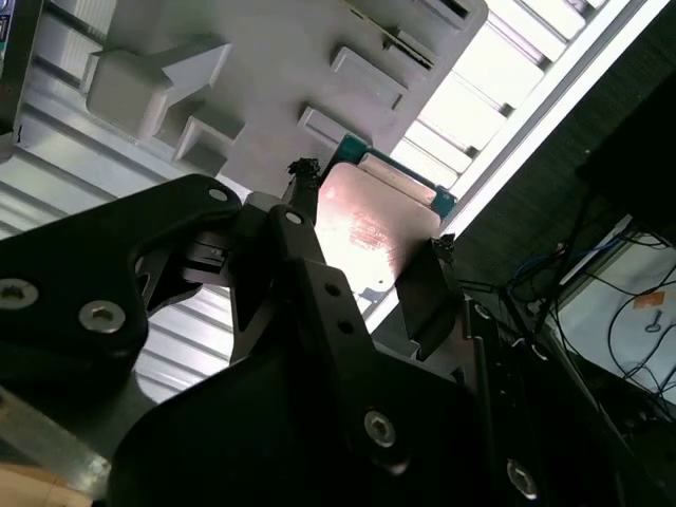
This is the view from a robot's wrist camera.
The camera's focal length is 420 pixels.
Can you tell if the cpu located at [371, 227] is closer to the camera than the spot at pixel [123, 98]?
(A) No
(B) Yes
(B) Yes
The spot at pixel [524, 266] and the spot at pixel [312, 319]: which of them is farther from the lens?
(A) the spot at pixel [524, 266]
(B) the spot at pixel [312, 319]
(A) the spot at pixel [524, 266]
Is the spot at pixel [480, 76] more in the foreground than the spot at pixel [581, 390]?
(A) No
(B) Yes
(A) No
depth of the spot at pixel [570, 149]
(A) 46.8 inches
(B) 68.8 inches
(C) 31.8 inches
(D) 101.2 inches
(A) 46.8 inches
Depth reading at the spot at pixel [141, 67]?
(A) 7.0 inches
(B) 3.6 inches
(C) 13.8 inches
(A) 7.0 inches
